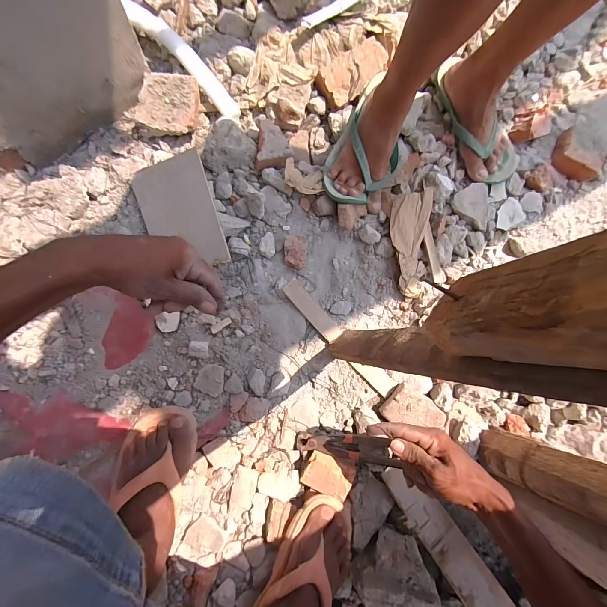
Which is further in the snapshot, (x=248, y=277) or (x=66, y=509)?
(x=248, y=277)

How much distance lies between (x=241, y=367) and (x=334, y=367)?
6.74 inches

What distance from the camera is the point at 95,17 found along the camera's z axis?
1.499 ft

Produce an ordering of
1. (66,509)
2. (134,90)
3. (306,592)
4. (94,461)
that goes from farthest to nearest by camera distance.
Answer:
1. (134,90)
2. (94,461)
3. (306,592)
4. (66,509)

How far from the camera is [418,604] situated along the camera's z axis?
0.465 metres

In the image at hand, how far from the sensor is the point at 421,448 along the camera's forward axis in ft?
1.334

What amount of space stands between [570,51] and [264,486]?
3.698ft

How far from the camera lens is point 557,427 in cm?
59.2

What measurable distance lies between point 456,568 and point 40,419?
0.713m

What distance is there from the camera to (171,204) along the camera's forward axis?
534 mm

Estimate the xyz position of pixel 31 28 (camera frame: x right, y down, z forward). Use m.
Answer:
(-0.366, -0.370, 0.419)

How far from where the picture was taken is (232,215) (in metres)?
0.598

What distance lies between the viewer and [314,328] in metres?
0.587

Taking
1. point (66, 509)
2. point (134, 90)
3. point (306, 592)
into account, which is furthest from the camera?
point (134, 90)

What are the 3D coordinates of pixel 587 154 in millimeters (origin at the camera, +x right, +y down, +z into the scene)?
(590, -308, 647)

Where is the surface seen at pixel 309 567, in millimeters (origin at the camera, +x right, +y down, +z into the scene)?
(9, 385, 455)

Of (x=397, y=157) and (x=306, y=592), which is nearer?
(x=306, y=592)

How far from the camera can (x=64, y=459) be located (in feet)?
1.617

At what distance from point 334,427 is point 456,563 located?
287mm

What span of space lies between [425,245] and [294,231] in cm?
25.6

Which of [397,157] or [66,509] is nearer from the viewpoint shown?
[66,509]

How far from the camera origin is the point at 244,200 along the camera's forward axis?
0.583 meters

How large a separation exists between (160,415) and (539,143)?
922 mm
